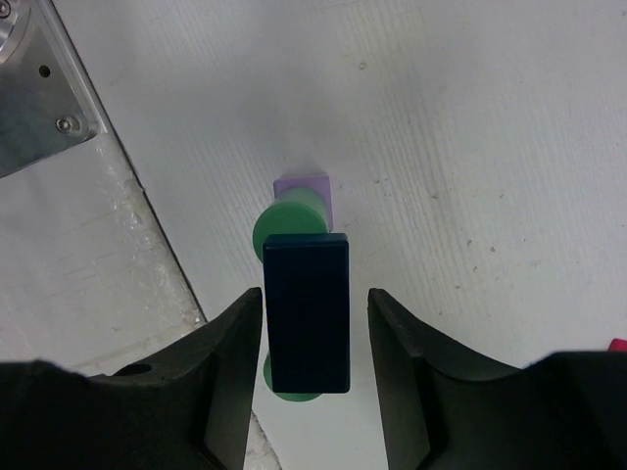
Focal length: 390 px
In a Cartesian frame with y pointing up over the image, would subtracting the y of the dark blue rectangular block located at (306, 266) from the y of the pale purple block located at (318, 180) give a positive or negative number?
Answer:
positive
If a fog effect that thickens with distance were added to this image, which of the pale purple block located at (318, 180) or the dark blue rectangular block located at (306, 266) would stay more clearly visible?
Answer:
the dark blue rectangular block
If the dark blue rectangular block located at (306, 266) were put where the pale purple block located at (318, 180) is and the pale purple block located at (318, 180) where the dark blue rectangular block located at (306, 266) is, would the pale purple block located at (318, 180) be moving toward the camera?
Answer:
yes
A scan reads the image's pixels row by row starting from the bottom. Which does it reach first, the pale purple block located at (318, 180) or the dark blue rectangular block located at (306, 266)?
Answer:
the dark blue rectangular block
